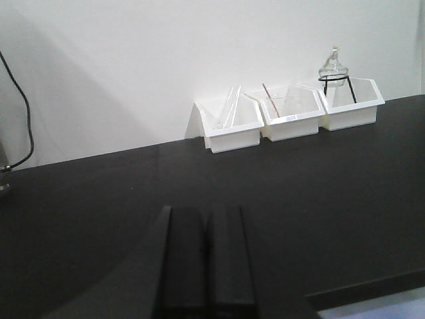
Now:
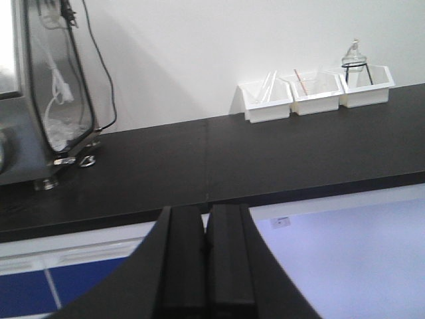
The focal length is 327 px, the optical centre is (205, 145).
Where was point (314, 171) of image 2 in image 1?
[314, 252]
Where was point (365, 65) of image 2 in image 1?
[347, 78]
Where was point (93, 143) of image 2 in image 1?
[1, 187]
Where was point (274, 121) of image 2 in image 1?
[242, 150]
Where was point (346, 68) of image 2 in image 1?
[325, 81]
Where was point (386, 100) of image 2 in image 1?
[374, 120]
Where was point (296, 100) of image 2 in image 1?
[268, 123]
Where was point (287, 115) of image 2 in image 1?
[257, 142]
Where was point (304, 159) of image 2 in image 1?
[293, 224]
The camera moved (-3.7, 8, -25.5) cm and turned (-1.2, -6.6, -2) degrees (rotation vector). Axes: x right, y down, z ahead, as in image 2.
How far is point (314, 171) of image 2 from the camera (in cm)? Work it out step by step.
Match in image 1: (314, 252)
Lens distortion: small
Corrected for the turn = (314, 252) rotated by (1.2, 6.6, 2) degrees = (353, 254)
Parallax in y = 254 - 171 = 83 px
Pixels from centre = 254 - 145 = 109 px
Depth = (focal length * move down - pixels from centre * move ahead) / parallax = (327 * 8 - 109 * (-25.5)) / 83 = (2616 - (-2779.5)) / 83 = 5395.5 / 83 = 65.0 cm
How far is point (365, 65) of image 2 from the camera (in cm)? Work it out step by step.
Match in image 1: (347, 78)
Lens distortion: small
Corrected for the turn = (347, 78) rotated by (1.2, 6.6, 2) degrees = (398, 73)
Parallax in x = 398 - 365 = 33 px
Pixels from centre = 398 - 205 = 193 px
Depth = (focal length * move right - pixels from centre * move ahead) / parallax = (327 * (-3.7) - 193 * (-25.5)) / 33 = (-1209.9 - (-4921.5)) / 33 = 3711.6 / 33 = 112.5 cm
